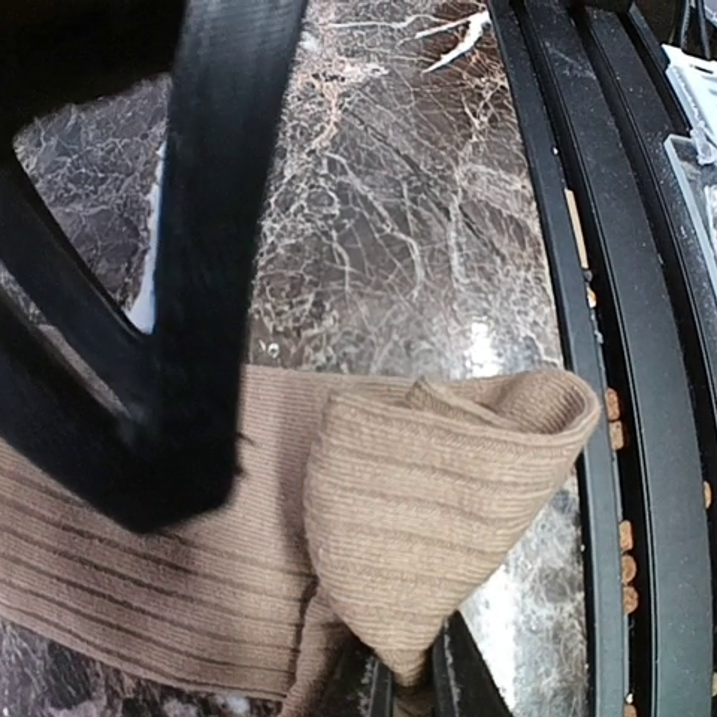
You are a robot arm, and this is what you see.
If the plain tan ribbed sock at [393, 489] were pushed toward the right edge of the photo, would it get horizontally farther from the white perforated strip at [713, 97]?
No

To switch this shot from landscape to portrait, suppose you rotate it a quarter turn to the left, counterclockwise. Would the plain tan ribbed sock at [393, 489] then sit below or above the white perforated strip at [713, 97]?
Below

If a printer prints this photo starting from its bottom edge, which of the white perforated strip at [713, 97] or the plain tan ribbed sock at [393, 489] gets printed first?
The plain tan ribbed sock

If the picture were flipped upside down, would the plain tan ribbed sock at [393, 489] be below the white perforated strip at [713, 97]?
No

